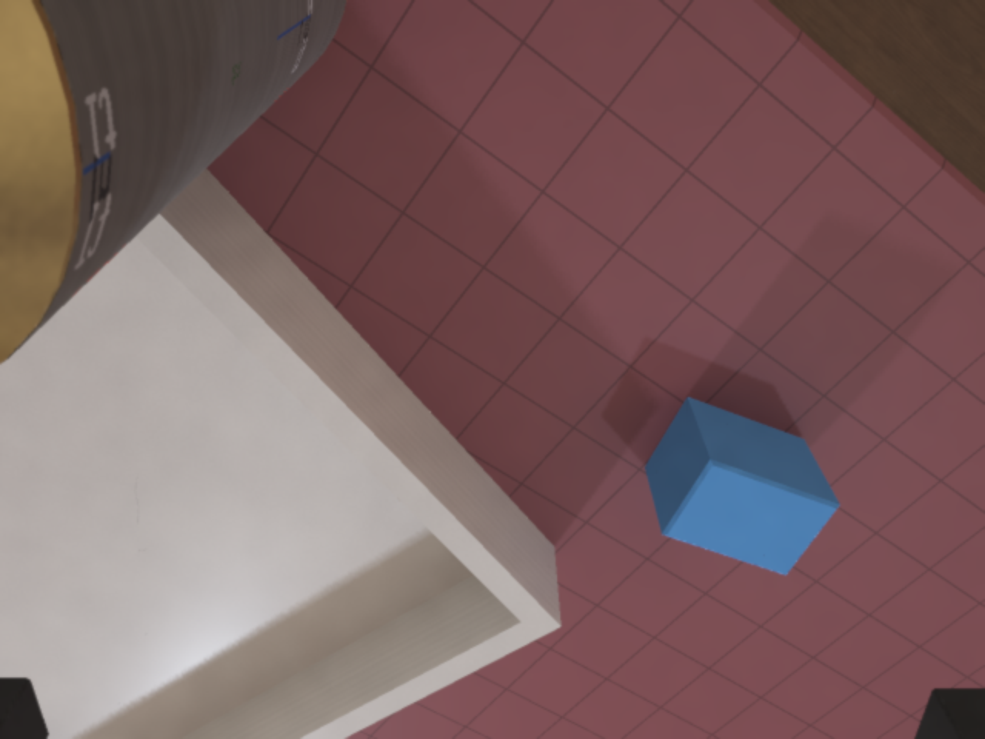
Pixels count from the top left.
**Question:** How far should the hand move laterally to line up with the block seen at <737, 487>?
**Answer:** 5.8 cm to the right, roughly.

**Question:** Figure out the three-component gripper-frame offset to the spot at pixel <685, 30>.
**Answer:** Head 4.1 cm to the right, 5.9 cm up and 12.2 cm forward.

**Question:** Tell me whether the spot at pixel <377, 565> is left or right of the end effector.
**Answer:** Left, no doubt.

